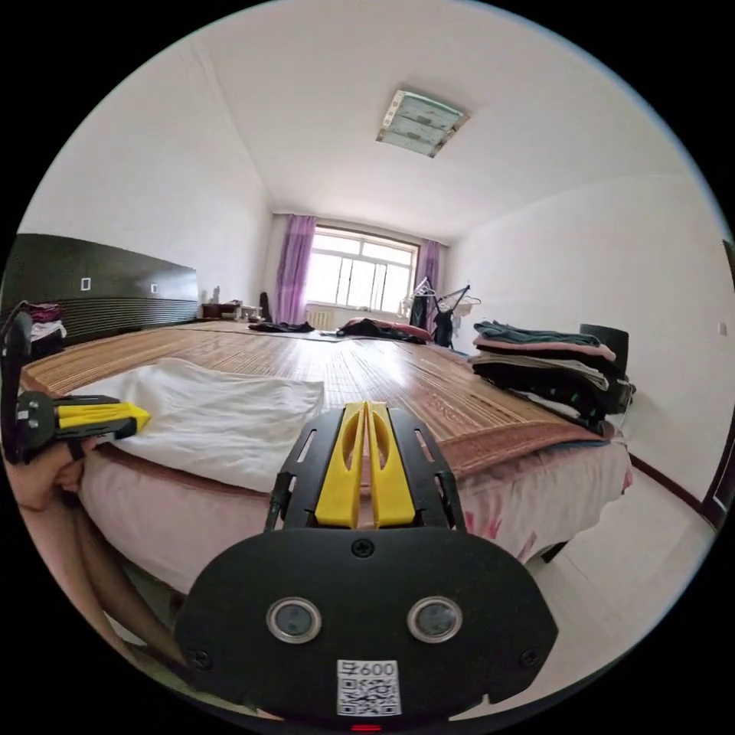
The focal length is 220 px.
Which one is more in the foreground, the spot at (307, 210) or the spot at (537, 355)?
The spot at (537, 355)
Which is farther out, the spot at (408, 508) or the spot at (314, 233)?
The spot at (314, 233)
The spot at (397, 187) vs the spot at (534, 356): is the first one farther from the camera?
Yes
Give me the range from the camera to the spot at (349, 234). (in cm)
Approx. 433 centimetres
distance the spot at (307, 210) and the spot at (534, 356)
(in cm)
Approx. 507 centimetres
